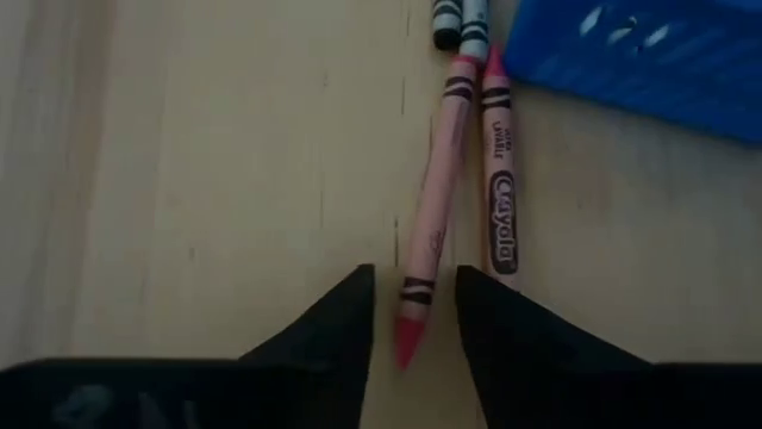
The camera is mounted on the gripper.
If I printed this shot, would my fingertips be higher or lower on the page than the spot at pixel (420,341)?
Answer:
higher
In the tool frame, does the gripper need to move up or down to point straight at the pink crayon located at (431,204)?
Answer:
up
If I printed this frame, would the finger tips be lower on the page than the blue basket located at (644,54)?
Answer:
yes
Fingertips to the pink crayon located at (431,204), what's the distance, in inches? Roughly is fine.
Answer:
1 inch
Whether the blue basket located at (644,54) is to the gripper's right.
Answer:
yes
